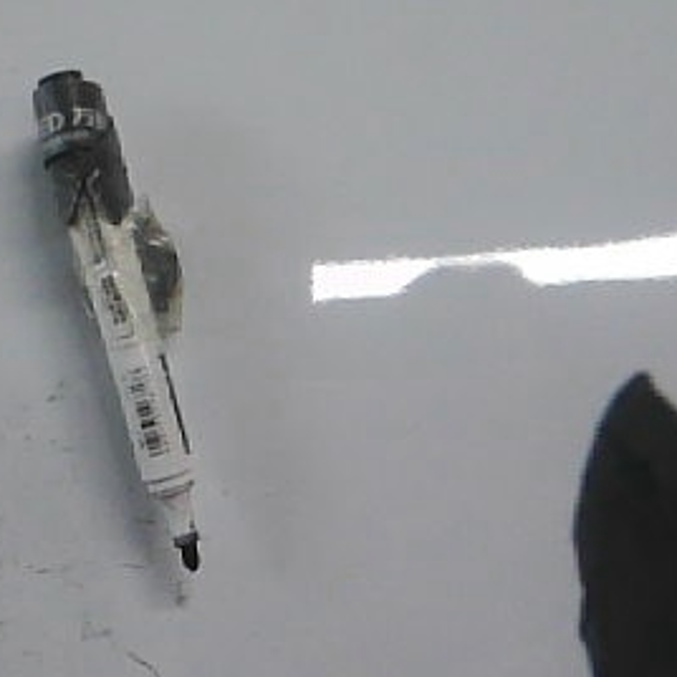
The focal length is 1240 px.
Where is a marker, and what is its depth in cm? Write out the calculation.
Location: (130, 271)
Endpoints: (67, 72), (194, 482)
Apparent size = √((194 − 67)² + (482 − 72)²) = 429 px
Real size ≈ 11.7 cm
Depth = focal length × real size / apparent size = 1240 × 11.7 / 429 = 33.8 cm
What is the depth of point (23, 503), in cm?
35.4
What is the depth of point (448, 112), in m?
0.364
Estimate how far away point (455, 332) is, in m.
0.358
